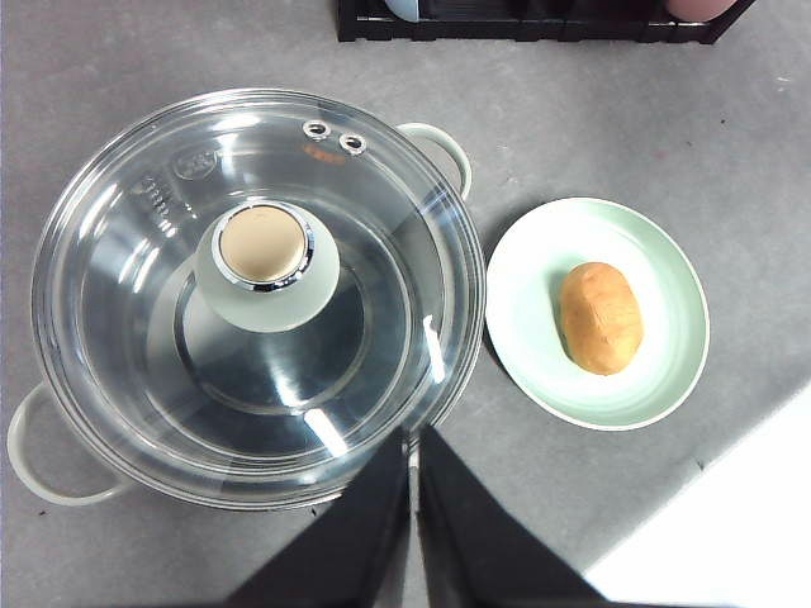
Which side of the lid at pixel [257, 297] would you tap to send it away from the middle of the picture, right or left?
right

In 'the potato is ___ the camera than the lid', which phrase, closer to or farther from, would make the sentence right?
farther from

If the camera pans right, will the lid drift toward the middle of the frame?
no

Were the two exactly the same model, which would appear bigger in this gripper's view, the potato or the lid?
the lid

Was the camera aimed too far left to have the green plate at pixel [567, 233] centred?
yes

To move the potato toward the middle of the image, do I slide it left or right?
left

